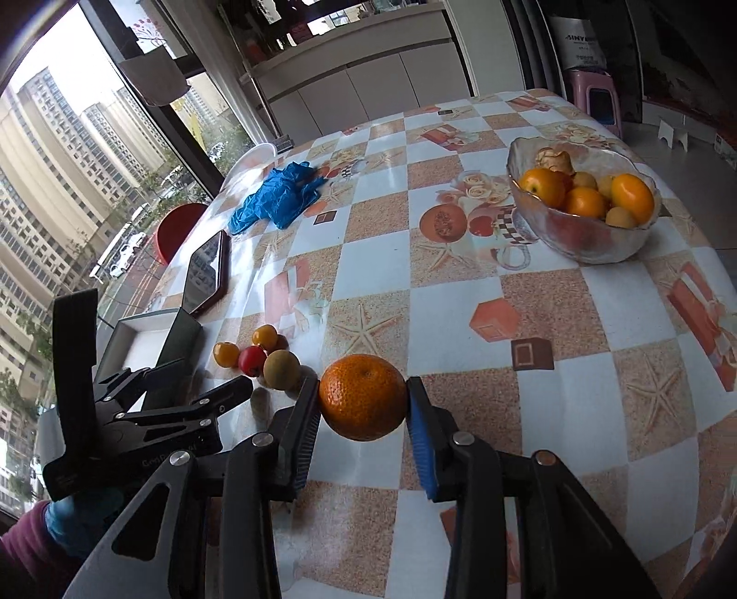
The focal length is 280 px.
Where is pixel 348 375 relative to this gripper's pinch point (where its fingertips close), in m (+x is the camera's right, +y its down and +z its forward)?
(-0.006, -0.014, -0.022)

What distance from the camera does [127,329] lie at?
340mm

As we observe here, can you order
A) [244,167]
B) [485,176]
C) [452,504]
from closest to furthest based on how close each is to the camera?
[452,504] < [485,176] < [244,167]

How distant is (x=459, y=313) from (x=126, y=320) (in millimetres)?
440

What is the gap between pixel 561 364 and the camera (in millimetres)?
128

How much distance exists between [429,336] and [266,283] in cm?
17.5

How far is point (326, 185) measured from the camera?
0.35 m

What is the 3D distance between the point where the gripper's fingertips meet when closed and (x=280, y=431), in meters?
0.05

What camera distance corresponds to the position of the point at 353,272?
0.23 m

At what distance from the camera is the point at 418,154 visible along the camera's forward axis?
31.5 centimetres

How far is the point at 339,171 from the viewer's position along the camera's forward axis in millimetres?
365

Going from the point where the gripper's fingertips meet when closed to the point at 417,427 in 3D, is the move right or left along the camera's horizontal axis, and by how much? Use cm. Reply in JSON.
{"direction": "right", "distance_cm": 1.8}

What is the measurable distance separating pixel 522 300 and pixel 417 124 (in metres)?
0.37

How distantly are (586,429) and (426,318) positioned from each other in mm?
122

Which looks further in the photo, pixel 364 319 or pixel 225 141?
pixel 225 141

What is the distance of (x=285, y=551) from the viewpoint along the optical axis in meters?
0.12

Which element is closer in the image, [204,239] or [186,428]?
[186,428]

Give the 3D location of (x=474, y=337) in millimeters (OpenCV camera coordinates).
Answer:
(68, 13, 160)

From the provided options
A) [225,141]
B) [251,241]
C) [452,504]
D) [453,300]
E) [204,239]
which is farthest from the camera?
[225,141]

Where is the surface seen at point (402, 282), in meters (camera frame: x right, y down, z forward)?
(0.030, -0.024, 0.205)

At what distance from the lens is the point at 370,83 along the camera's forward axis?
1094 millimetres

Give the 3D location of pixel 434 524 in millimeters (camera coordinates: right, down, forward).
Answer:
(36, 104, 110)

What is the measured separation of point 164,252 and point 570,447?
1.10 metres

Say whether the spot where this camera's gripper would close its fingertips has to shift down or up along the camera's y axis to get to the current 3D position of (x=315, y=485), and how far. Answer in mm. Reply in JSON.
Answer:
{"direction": "down", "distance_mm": 64}

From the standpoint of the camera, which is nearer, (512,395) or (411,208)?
(512,395)

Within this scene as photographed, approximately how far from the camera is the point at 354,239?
25.5cm

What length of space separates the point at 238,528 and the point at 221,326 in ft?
0.83
